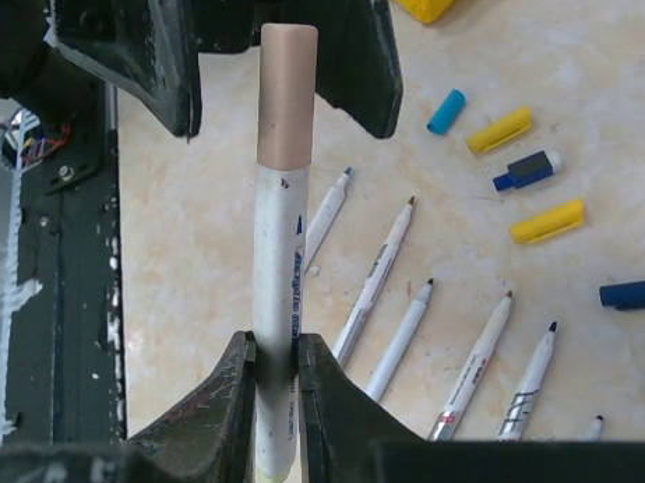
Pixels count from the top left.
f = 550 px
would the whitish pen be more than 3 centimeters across No.
